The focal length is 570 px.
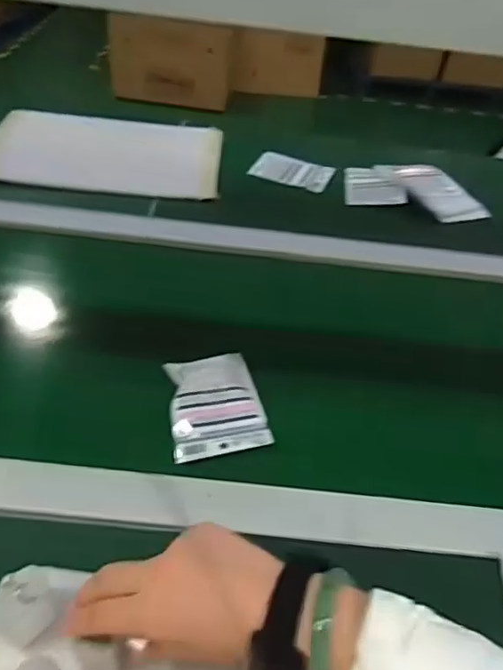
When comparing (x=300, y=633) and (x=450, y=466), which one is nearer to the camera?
(x=300, y=633)

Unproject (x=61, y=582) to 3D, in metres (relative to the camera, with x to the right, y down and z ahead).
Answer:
(-0.145, 0.189, 0.444)

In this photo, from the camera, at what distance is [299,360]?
4.372ft

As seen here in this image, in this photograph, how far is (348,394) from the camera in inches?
51.72

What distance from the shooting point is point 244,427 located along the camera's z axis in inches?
23.95

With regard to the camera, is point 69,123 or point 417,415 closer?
point 69,123

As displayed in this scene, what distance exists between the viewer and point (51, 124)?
102.2 centimetres

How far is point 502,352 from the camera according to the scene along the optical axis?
1.162 m

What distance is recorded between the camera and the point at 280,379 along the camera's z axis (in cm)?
133.5

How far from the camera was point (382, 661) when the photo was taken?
0.306 meters

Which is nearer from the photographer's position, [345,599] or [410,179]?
[345,599]

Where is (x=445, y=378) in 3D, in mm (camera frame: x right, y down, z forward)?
(415, 92, 1225)

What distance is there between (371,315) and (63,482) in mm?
860

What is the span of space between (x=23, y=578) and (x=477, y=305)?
1.010 metres

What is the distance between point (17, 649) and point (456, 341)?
101.4 cm

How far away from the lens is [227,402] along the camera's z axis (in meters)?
0.632

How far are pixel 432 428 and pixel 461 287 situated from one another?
1.017 ft

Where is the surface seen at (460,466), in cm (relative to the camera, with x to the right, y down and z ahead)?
(44.1, 27.5, 121.6)

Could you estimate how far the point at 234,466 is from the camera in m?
1.339

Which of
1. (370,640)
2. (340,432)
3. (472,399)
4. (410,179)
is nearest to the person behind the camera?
(370,640)

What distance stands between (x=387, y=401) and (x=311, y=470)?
24.0 centimetres

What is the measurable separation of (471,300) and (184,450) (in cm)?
81.2

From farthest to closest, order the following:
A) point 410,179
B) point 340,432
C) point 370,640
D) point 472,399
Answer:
point 340,432 > point 472,399 > point 410,179 > point 370,640
